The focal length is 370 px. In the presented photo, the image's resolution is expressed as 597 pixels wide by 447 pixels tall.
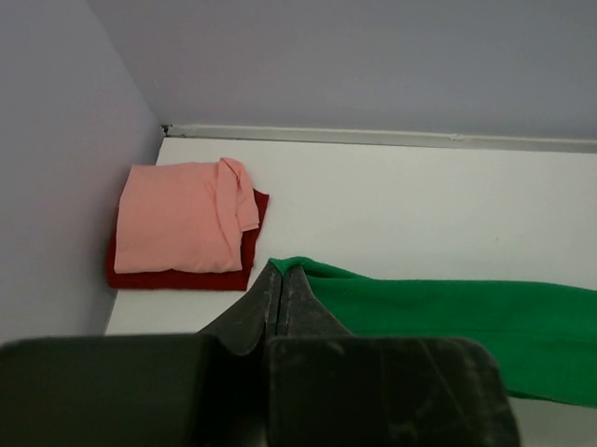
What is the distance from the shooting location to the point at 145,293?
2.009 ft

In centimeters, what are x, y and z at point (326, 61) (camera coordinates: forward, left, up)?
(60.5, -4.2, 27.8)

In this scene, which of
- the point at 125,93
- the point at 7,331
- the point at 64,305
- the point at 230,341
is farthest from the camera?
the point at 125,93

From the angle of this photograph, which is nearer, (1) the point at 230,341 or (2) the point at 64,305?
(1) the point at 230,341

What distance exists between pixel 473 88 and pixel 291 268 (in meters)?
0.63

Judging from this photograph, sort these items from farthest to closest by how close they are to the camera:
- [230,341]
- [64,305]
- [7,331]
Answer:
[64,305] → [7,331] → [230,341]

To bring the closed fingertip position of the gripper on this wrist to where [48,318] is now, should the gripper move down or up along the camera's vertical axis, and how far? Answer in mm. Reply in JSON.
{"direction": "down", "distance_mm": 112}

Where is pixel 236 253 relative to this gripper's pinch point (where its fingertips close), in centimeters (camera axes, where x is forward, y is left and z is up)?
(44.5, 9.9, -2.4)

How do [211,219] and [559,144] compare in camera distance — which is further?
[559,144]

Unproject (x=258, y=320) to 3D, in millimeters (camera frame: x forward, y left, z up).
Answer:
(88, 10, -22)

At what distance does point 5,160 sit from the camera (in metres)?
0.43

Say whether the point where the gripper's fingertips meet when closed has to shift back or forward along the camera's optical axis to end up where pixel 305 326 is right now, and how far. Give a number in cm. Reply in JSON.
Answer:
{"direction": "back", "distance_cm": 6.6}

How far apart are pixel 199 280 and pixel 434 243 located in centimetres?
40.1

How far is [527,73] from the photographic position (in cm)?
58.5

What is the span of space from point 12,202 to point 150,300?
246mm

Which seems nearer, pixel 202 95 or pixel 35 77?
pixel 35 77

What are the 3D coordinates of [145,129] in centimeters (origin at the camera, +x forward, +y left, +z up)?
(73.4, 31.5, 20.0)

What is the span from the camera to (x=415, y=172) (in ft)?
2.26

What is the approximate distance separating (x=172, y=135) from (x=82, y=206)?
0.28m

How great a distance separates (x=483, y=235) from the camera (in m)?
0.63

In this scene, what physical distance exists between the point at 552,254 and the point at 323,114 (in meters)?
0.48

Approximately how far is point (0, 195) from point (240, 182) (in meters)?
0.34

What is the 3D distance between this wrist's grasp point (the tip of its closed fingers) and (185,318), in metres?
0.49

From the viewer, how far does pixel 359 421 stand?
30mm

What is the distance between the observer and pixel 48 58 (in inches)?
19.08

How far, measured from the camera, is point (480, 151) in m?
0.70

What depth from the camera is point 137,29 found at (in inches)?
22.91
